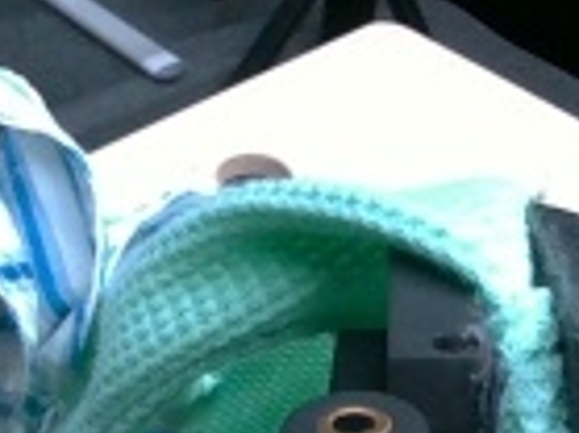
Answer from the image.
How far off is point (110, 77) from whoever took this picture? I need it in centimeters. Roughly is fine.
183 cm from the camera.

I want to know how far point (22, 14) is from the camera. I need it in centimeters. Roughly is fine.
Close to 197 cm.

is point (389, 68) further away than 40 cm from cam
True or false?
true

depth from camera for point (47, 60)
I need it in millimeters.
The camera is 1860 mm from point (47, 60).

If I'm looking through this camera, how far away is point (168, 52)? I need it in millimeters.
About 1866 mm from the camera.

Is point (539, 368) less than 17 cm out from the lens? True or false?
true

